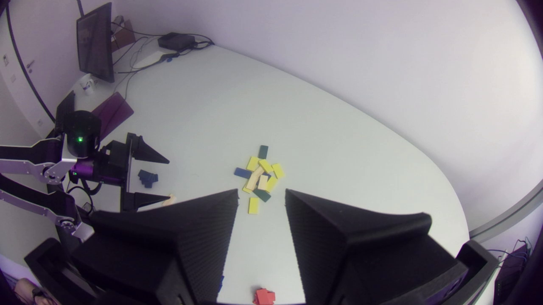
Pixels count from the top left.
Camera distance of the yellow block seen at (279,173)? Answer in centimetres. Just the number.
49.8
